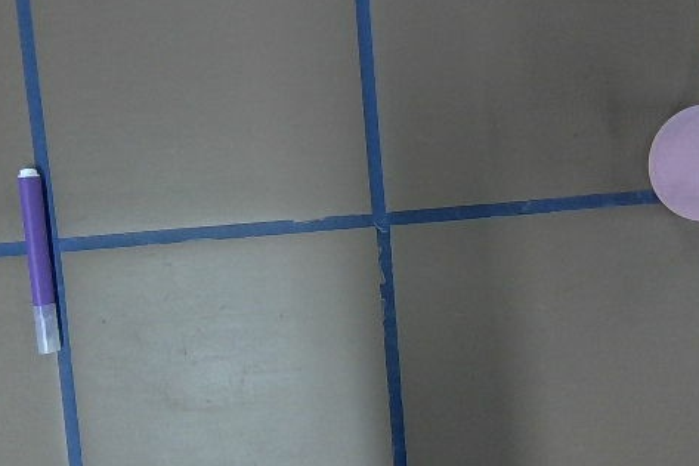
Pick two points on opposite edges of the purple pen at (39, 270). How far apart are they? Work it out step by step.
Physical span ≈ 13.3 cm
Endpoints: (28, 168), (49, 352)
Span in pixels = √((49 − 28)² + (352 − 168)²) = 185 px
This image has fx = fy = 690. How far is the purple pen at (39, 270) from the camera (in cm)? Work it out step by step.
Depth = focal length × physical span / span in pixels = 690 × 13.3 / 185 = 49.6 cm
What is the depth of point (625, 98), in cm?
48.9
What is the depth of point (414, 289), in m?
0.50
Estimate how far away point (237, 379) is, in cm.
50.7
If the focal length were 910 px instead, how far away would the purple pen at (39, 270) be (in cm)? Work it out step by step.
Depth = focal length × physical span / span in pixels = 910 × 13.3 / 185 = 65.4 cm
